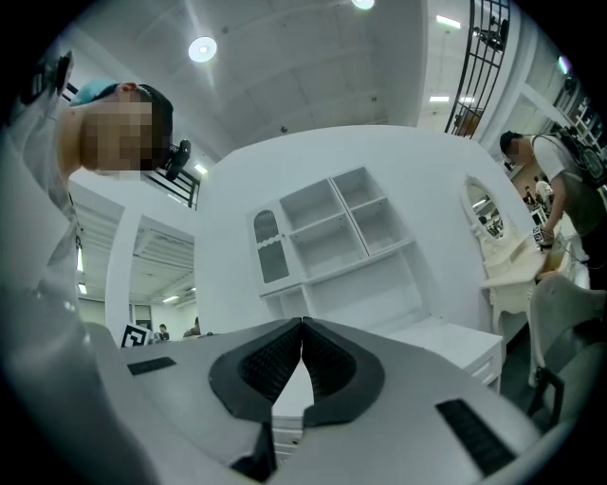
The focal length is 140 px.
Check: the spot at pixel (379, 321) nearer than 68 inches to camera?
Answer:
yes
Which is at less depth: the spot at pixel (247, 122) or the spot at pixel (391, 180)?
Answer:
spot at pixel (391, 180)
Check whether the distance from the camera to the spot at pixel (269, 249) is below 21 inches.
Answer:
no
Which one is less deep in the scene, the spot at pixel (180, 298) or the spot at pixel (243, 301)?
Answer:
spot at pixel (243, 301)
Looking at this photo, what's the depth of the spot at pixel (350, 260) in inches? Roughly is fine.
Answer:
40
